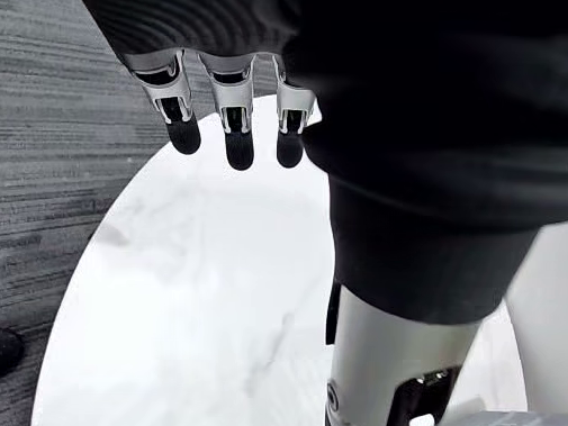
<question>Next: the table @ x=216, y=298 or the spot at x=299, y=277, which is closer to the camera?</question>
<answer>the table @ x=216, y=298</answer>
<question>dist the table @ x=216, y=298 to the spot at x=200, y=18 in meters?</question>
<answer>roughly 0.25 meters</answer>
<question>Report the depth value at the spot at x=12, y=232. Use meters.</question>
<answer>roughly 0.55 meters</answer>
